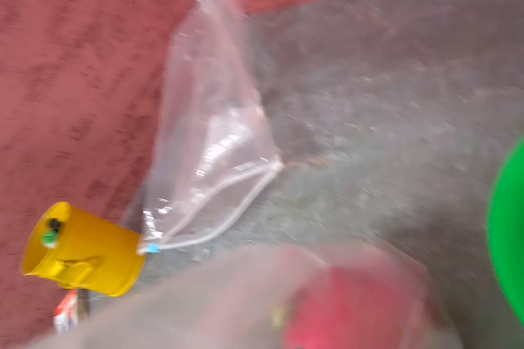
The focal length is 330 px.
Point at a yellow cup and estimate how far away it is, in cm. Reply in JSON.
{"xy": [85, 248], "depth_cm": 41.8}
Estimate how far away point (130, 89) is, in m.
0.617
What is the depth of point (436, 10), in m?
0.358
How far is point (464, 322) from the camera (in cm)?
22.1
